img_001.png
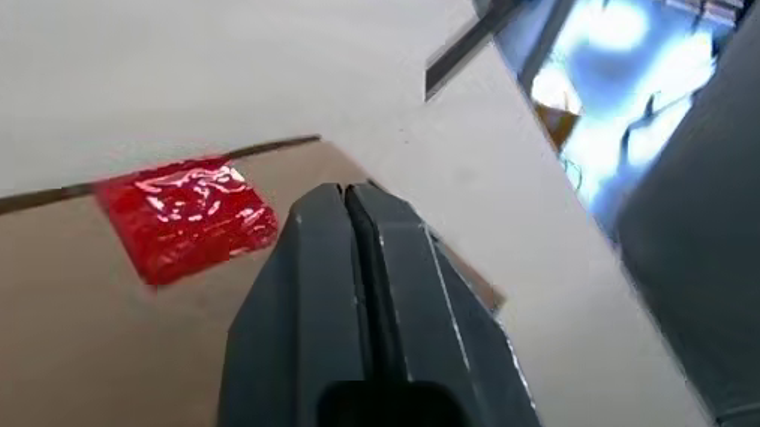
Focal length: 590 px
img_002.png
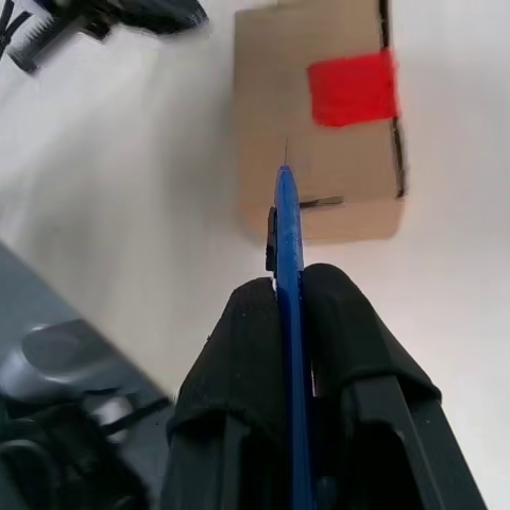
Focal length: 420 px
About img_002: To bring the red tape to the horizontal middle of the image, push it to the left.
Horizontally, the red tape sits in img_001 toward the left.
